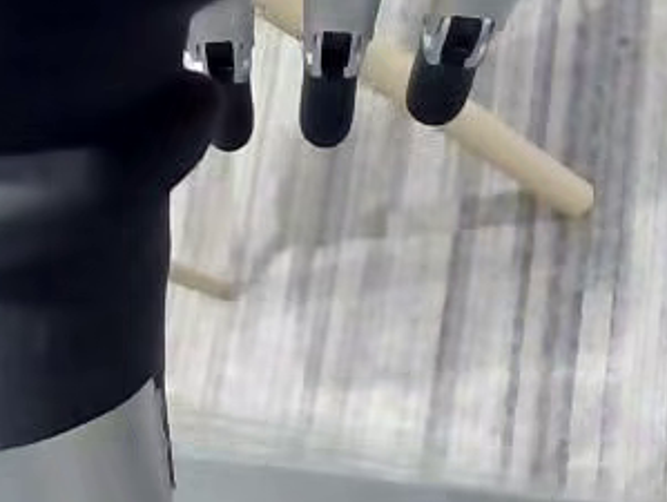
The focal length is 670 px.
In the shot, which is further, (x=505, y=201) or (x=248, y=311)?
(x=248, y=311)

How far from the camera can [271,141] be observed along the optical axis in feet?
2.78

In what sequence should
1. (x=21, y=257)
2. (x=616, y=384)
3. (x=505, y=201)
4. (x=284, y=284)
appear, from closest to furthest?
(x=21, y=257) < (x=616, y=384) < (x=505, y=201) < (x=284, y=284)

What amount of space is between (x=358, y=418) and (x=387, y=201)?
20.9 cm

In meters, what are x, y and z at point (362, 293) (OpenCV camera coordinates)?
(0.026, 0.041, 0.653)

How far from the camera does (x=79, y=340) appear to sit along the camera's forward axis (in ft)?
0.19

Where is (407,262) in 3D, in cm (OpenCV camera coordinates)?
(6.5, 1.1, 62.1)

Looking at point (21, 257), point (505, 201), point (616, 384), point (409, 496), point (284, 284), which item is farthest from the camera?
point (284, 284)

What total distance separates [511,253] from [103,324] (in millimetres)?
508

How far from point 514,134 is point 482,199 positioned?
118 millimetres

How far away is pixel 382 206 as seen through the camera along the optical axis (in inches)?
26.27

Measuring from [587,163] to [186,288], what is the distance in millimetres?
544

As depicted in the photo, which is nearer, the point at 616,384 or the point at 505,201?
the point at 616,384

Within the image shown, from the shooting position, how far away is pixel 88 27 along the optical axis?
0.05 meters

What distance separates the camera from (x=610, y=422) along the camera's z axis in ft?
1.48

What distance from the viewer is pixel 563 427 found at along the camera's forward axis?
47.0 cm

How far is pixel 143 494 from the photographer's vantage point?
2.80 inches

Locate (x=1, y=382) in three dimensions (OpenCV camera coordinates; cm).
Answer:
(-3.0, 1.2, 5.6)

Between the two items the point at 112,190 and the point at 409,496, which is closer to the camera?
the point at 112,190

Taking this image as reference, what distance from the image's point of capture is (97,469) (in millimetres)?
65

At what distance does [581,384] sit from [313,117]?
14.09 inches

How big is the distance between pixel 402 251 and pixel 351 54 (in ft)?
1.54

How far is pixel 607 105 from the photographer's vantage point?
0.52m
